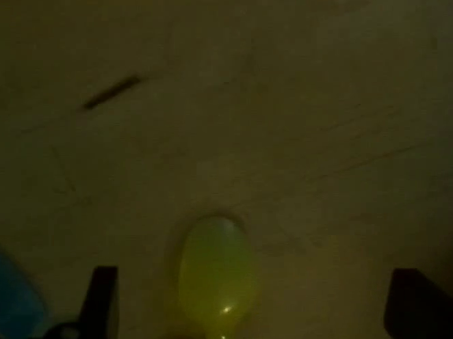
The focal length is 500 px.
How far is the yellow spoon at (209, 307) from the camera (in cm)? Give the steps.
Physical size ≈ 3.1 cm
Edges: (177, 306), (249, 309)
Apparent size = √((249 − 177)² + (309 − 306)²) = 72 px
Depth = focal length × physical size ÷ apparent size = 500 × 3.1 ÷ 72 = 21.5 cm
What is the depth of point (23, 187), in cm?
17.8
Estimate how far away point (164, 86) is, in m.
0.165
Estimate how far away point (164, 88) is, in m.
0.165
